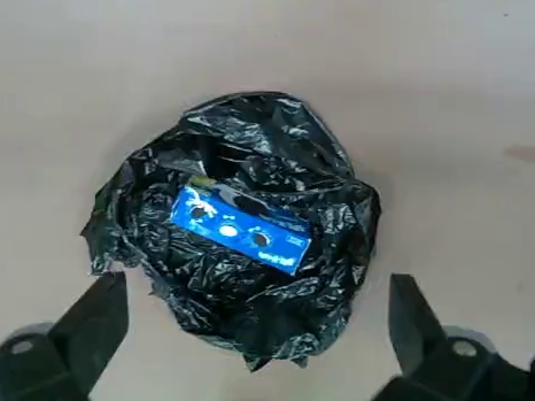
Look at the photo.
[request] How big is the gap between the gripper tips and the blue box located at (x=202, y=210)?
[reply] 41.6 centimeters
[request] How much approach distance remains between the fingertips and the black bag located at (x=261, y=144)?
[reply] 35.1 centimeters
